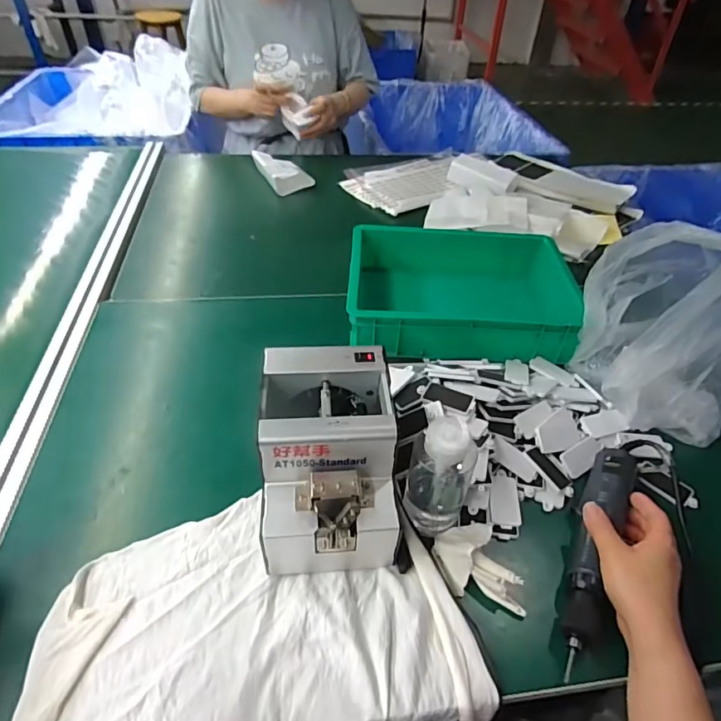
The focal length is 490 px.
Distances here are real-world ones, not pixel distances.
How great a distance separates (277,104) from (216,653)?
1.150 meters

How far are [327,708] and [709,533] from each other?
753mm

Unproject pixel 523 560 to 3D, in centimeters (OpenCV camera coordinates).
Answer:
(17.1, 20.9, 49.8)

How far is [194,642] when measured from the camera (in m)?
0.429

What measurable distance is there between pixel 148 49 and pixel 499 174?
117.2 cm

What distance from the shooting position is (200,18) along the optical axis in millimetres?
1203

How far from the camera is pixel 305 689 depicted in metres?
0.404

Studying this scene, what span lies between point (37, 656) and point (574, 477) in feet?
1.818

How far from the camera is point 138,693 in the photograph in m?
0.395

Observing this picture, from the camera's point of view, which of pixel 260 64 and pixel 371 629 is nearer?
pixel 371 629

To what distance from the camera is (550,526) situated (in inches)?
20.62

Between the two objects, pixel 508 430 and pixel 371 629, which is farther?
pixel 508 430

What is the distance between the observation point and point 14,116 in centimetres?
140.7

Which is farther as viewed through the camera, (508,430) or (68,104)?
(68,104)

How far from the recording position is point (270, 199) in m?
1.075

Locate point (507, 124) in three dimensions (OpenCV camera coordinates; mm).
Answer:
(461, -732, 1561)

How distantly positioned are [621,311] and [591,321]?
37mm

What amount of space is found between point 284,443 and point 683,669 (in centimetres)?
37.0

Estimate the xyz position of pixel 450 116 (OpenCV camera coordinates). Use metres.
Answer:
(0.317, -0.842, 1.741)

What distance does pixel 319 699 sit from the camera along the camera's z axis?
0.401 m

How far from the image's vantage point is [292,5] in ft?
3.856

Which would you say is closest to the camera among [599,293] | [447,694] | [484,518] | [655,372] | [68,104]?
[447,694]

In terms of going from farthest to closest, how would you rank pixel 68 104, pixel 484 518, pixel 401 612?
pixel 68 104
pixel 484 518
pixel 401 612
